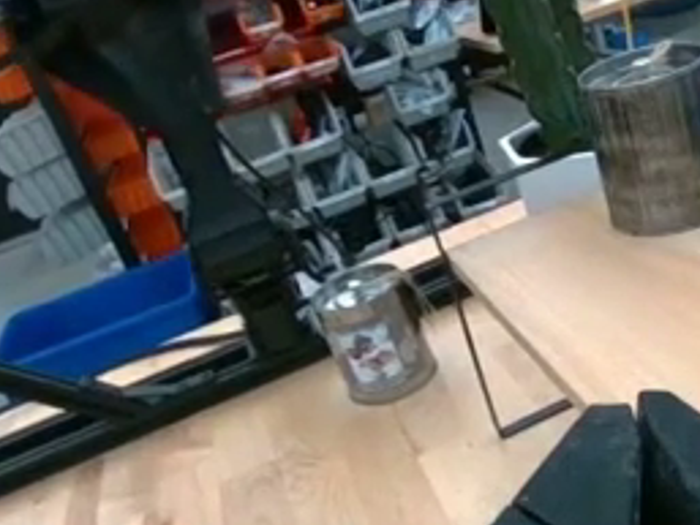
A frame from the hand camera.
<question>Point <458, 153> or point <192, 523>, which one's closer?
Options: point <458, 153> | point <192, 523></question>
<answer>point <192, 523></answer>
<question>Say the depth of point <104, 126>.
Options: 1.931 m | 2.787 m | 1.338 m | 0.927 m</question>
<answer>2.787 m</answer>
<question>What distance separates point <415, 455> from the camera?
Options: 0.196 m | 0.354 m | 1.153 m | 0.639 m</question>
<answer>0.639 m</answer>
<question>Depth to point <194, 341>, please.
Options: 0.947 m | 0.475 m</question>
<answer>0.947 m</answer>
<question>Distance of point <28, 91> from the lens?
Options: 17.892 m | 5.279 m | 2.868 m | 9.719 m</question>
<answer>2.868 m</answer>
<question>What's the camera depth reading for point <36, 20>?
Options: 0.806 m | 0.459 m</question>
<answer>0.459 m</answer>
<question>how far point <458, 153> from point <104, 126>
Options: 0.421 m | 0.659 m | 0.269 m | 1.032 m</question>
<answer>1.032 m</answer>
